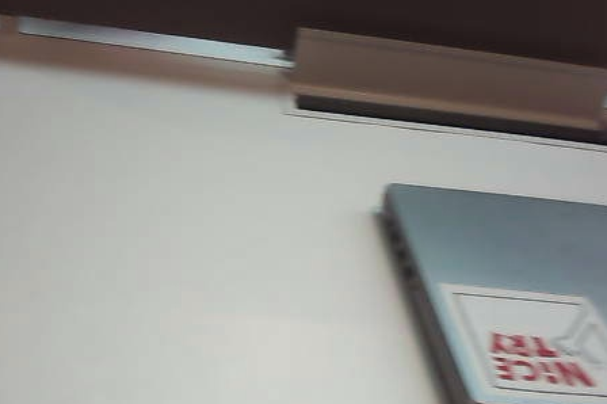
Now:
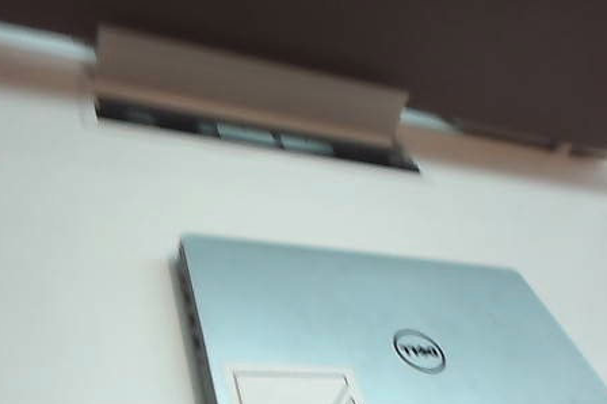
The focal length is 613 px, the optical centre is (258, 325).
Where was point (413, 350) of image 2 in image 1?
out of view
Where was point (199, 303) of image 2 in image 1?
[412, 236]
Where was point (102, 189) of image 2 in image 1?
[305, 159]
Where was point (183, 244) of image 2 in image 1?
[390, 192]
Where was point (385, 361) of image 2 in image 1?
out of view
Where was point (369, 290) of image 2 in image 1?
[597, 235]
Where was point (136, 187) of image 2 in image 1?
[337, 158]
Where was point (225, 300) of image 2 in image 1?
[438, 234]
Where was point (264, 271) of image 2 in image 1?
[477, 214]
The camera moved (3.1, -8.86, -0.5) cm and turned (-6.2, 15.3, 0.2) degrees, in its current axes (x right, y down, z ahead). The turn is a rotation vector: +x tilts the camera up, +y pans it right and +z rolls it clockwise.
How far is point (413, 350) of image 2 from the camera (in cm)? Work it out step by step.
In image 1: out of view, so can't triangulate
Depth: about 45.2 cm
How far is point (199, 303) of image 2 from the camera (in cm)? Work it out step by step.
In image 1: (412, 236)
Lens distortion: small
Without the rotation = (412, 236) rotated by (6.2, -15.3, -0.2) degrees = (246, 170)
Shift in y = 170 - 303 = -133 px
Pixels from centre = 170 - 325 = -155 px
Depth = (focal length * move down - pixels from centre * move ahead) / shift = (613 * (-8.86) - (-155) * (-0.5)) / (-133) = (-5431.18 - 77.5) / (-133) = -5508.68 / (-133) = 41.4 cm
